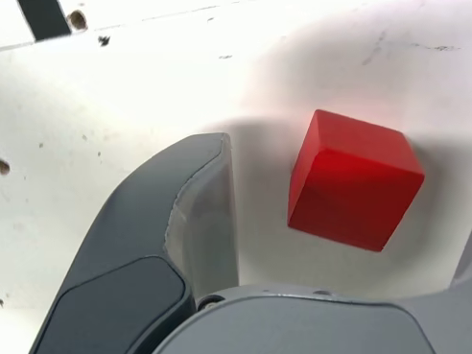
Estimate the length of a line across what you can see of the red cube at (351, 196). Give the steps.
Actual size: about 5.3 cm
Edges: (338, 242), (373, 123)
Size in pixels = sqrt((373 - 338)^2 + (242 - 123)^2) = 124 px
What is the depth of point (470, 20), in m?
0.140
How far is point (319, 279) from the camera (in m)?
0.218
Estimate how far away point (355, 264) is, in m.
0.208
